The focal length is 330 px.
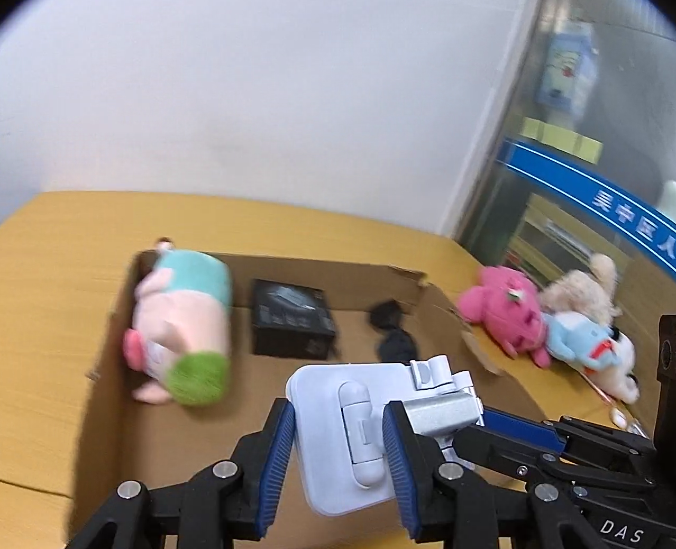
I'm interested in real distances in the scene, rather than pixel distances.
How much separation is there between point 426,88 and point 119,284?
3.026 ft

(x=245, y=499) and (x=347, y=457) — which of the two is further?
(x=347, y=457)

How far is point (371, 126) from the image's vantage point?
0.865 m

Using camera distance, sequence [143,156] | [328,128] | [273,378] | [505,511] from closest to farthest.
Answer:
[505,511] < [273,378] < [143,156] < [328,128]

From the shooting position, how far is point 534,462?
4.29 inches

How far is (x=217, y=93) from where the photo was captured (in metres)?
0.694

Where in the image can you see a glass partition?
(628,167)

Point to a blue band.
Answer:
[654, 236]

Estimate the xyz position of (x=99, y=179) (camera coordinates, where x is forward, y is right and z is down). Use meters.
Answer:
(0.685, -0.642, -0.287)

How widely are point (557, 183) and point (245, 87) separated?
0.923 m

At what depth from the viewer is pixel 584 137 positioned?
0.710m

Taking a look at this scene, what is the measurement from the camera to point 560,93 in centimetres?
78.0

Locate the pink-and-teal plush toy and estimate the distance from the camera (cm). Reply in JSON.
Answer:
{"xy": [183, 326], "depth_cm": 25.5}

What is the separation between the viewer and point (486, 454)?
127 millimetres

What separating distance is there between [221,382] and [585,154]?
1061mm

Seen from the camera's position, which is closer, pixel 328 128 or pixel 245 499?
pixel 245 499

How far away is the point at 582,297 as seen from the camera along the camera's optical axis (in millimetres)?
559

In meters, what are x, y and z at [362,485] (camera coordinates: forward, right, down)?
(0.114, 0.010, 0.087)

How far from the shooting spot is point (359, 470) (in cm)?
11.5

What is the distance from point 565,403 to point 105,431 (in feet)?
2.260
